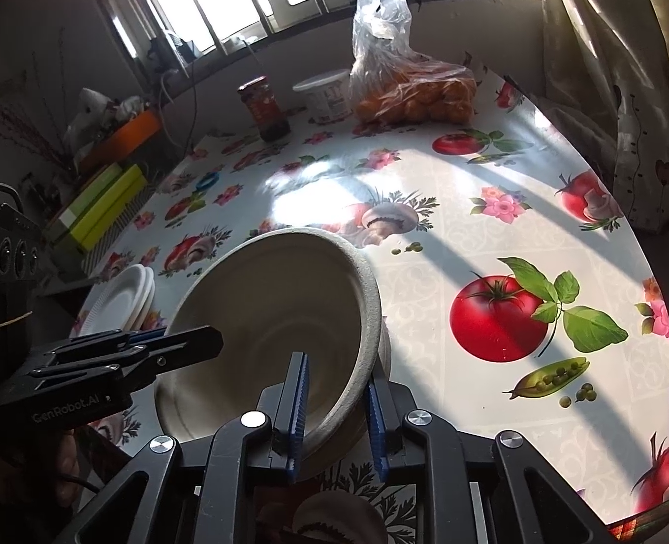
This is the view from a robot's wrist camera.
greater camera distance (point (325,193), point (317,435)) = Point (325,193)
point-to-point distance point (453,316)–point (282,513) = 16.4 centimeters
straight-line distance point (177,62) to point (317,435) = 92.8 centimeters
